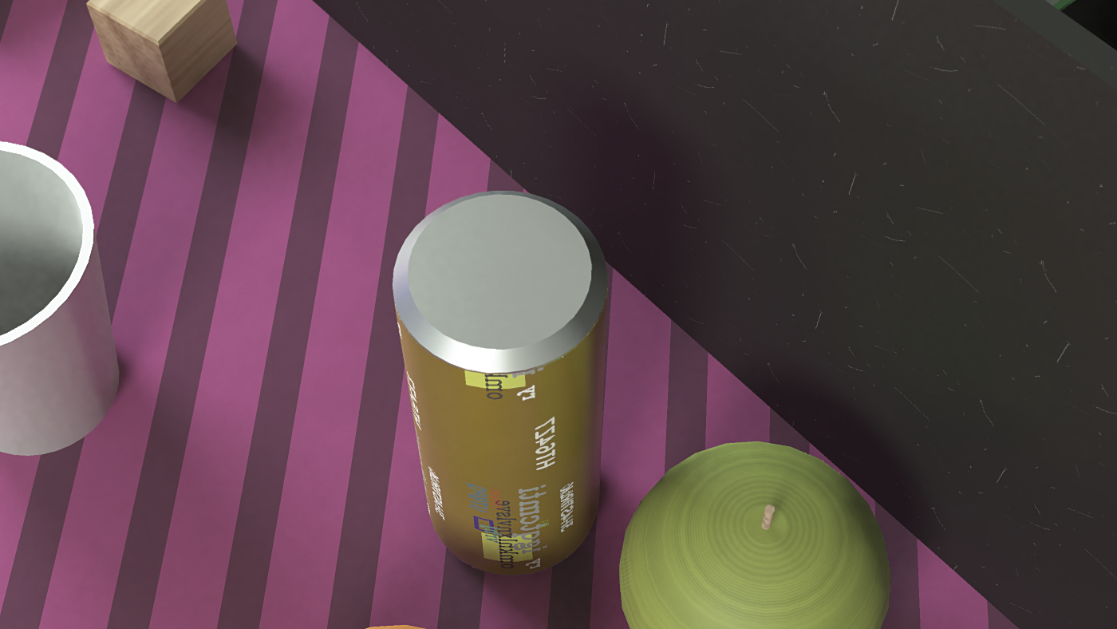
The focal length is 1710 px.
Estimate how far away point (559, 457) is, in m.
0.46
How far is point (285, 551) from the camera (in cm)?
52.4
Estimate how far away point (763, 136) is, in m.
0.45
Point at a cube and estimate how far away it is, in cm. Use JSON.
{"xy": [163, 40], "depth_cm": 58.6}
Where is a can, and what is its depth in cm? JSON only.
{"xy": [506, 375], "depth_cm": 40.8}
